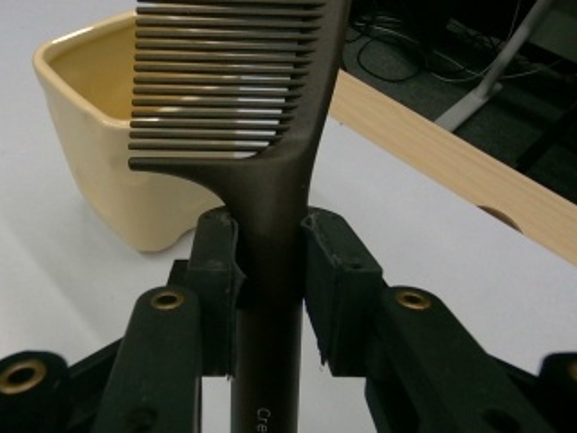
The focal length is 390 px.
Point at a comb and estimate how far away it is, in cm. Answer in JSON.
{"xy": [237, 58], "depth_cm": 9.4}
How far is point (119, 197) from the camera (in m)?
0.199
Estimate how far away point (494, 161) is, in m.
0.359
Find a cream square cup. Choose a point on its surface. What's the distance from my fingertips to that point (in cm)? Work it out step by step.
Where the fingertips would meet: pixel (266, 238), depth ≈ 11.2 cm
Cream square cup: pixel (150, 204), depth ≈ 20.5 cm
Ahead = object depth − fingertip depth = 20.5 − 11.2 = 9.3 cm
Right of the fingertips ≈ -5.3 cm
Down from the fingertips ≈ -1.2 cm
Distance = √(ahead² + right² + down²) = √(9.3² + (-5.3)² + (-1.2)²) = 10.8 cm
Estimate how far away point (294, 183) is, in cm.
9.4
